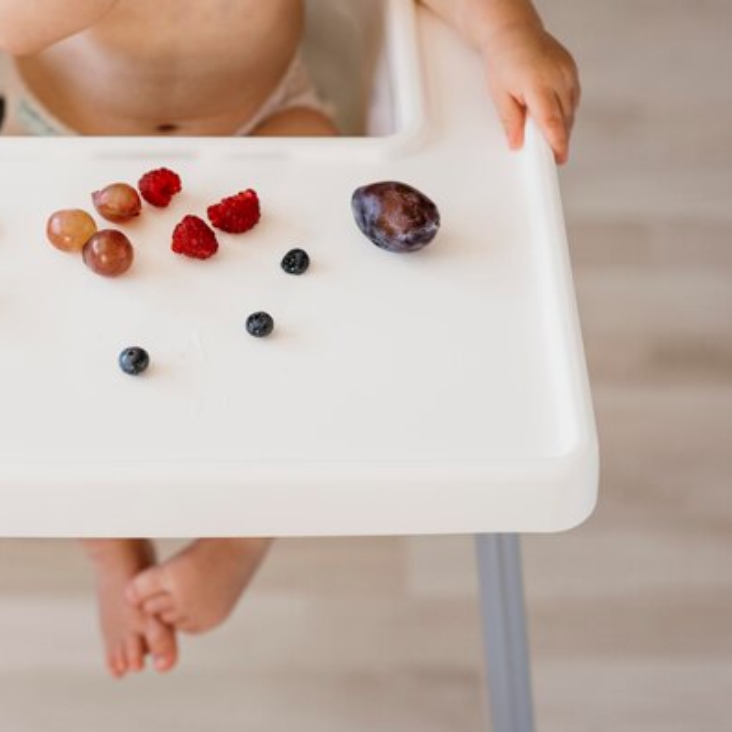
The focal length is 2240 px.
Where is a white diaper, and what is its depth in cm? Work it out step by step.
Location: (50, 125)
Edges: (6, 114), (329, 103)
Size in the image = sqrt((329 - 6)**2 + (114 - 103)**2) = 323 px
True size ~ 20.6 cm
Depth = focal length * true size / size in the image = 2240 * 20.6 / 323 = 142.9 cm
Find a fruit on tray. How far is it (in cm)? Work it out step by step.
Location: (395, 217)
Edges: (353, 197), (435, 233)
Size in the image = sqrt((435 - 353)**2 + (233 - 197)**2) = 90 px
True size ~ 4.6 cm
Depth = focal length * true size / size in the image = 2240 * 4.6 / 90 = 114.5 cm
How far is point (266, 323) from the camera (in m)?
1.11
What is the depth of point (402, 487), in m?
1.08
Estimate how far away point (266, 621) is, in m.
1.78
